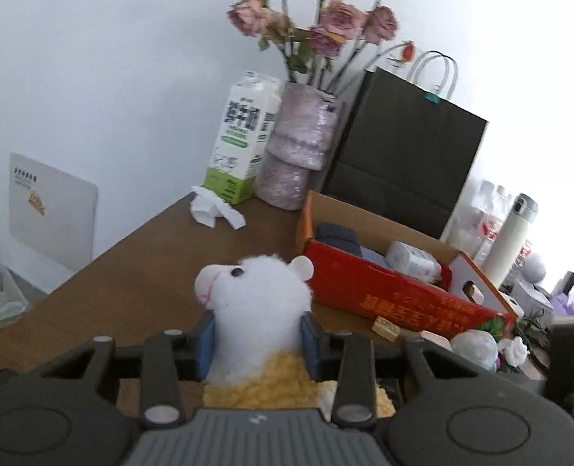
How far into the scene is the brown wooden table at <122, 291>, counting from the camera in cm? Somewhere near 27.9 centimeters.
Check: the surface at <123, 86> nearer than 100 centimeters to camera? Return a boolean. true
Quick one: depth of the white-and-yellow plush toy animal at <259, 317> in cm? Roughly 12.4 centimeters.
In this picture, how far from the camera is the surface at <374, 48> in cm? Roughly 59.1 centimeters from the viewpoint.
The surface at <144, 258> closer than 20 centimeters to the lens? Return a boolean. false
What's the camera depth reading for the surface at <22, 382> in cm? That's 5.4 centimeters.
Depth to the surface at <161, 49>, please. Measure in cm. Roughly 65.4 centimeters from the viewpoint.
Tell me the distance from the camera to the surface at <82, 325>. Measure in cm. Depth: 22.2 centimeters.
